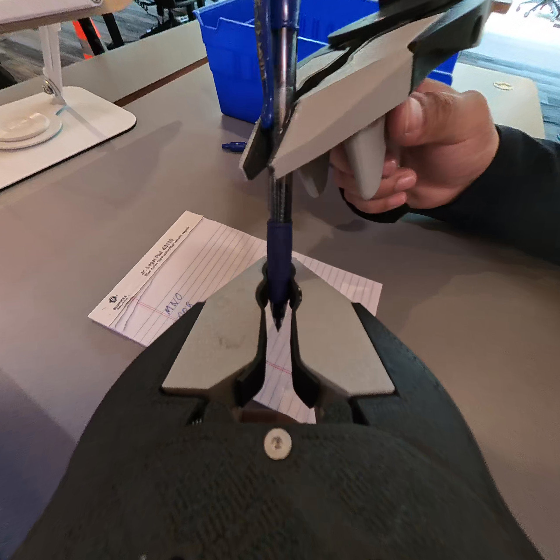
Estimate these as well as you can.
| depth to the surface at 512,112 | 40.2 centimeters |
| farther item, the surface at 467,240 vs the surface at 354,360 | the surface at 467,240 |
| spatial distance the surface at 467,240 to the surface at 226,140 | 31.4 centimeters |
| camera range to the surface at 319,333 | 8.2 centimeters |
| the surface at 192,201 vs the surface at 338,1 closest | the surface at 192,201 |
| straight-line distance the surface at 192,201 to the surface at 319,333 | 22.7 centimeters |
| the surface at 226,140 camera range | 31.5 centimeters |
| the surface at 354,360 → the surface at 338,1 length | 51.1 centimeters |
